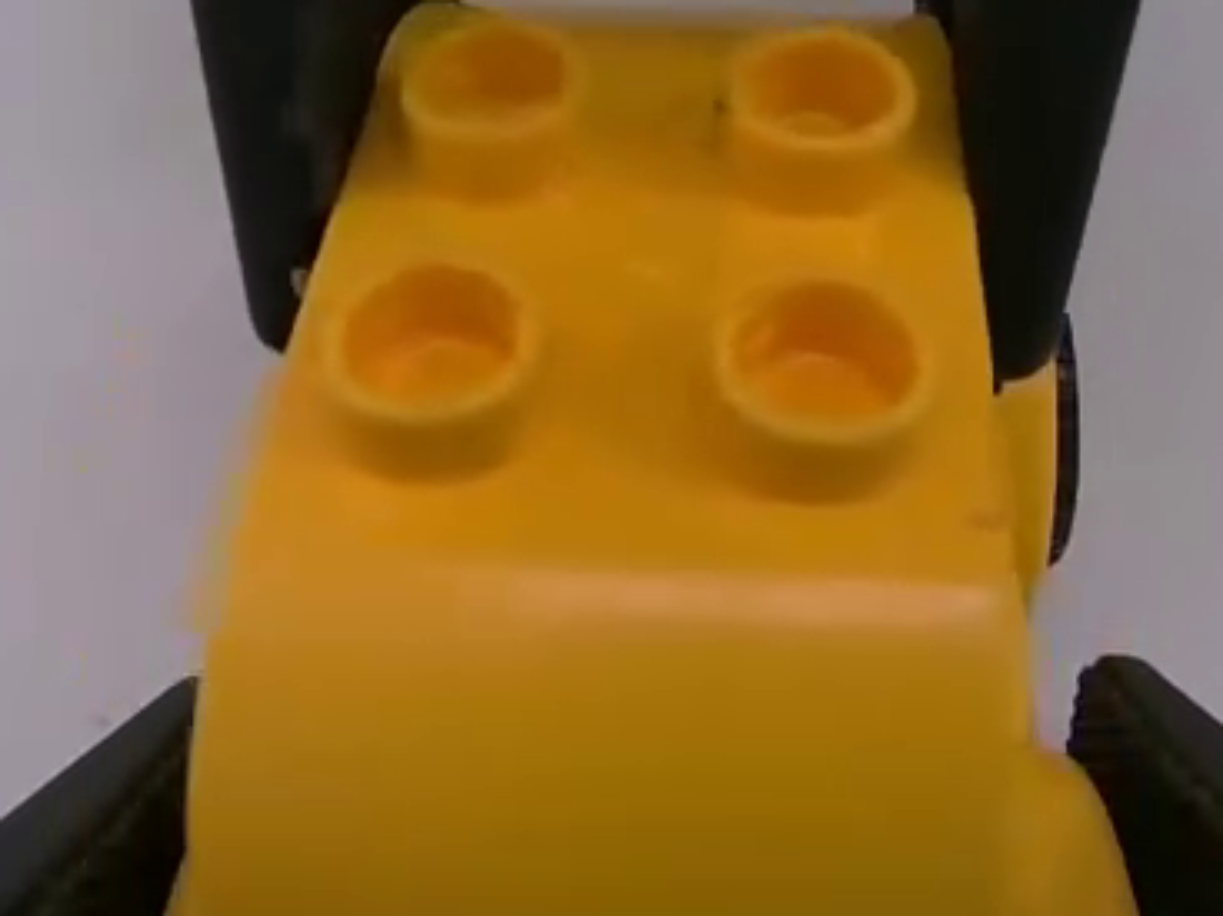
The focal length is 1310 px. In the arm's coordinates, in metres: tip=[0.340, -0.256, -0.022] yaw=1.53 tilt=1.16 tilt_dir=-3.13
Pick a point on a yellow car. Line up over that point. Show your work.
Yellow car: pixel (604, 791)
Going straight down, the gripper lands at: (655, 744)
Gap right in the image ≈ 0.003 m
Gap up in the image ≈ -0.017 m
Image right, in the arm's axes = (cos(yaw), sin(yaw)) = (cos(1.53), sin(1.53)) = (0.041, 0.999)
Image up, in the arm's axes = (-sin(yaw), cos(yaw)) = (-0.999, 0.041)
Move = gap right × image right + gap up × image up = 0.003 × (0.041, 0.999) + (-0.017) × (-0.999, 0.041) = (0.017, 0.002) m
New position = tip + move = (0.340, -0.256) + (0.017, 0.002) = (0.357, -0.254) m
Length of the move = √(0.017² + 0.002²) = 0.017 m
Lined up to begin with (within 0.02 m)? 0.017 < 0.02, so yes
